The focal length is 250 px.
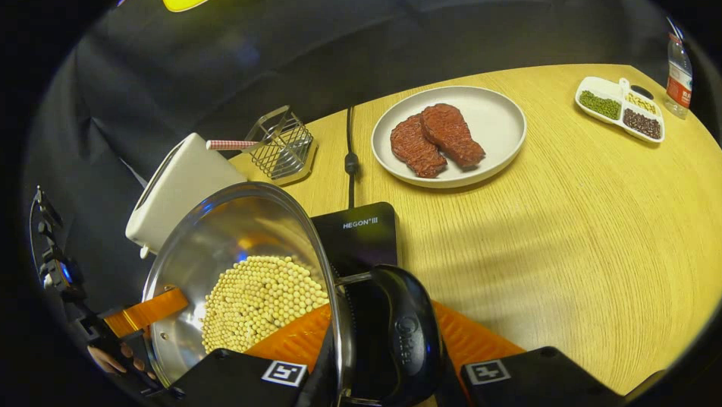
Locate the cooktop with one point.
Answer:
(362, 233)

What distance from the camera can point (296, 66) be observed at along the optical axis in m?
0.421

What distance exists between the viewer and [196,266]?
0.227 meters

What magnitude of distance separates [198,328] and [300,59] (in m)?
0.538

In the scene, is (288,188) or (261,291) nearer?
(261,291)

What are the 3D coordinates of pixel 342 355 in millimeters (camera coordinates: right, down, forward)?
(-9, 72, 84)

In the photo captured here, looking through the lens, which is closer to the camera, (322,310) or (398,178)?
(322,310)

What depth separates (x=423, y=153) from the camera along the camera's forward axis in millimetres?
289

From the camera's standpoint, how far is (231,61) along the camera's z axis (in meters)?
0.399

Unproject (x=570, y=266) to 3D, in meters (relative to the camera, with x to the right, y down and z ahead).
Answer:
(0.185, 0.065, 0.150)

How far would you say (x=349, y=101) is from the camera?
490mm

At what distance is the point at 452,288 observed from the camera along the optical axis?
200mm

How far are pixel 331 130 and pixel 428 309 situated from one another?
1.399 feet

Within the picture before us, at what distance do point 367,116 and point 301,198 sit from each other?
8.60 inches

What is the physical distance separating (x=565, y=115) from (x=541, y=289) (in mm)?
285

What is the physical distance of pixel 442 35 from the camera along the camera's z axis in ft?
1.116

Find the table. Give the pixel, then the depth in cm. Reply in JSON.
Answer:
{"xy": [579, 225], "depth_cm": 16.4}

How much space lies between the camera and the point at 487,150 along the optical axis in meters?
0.266
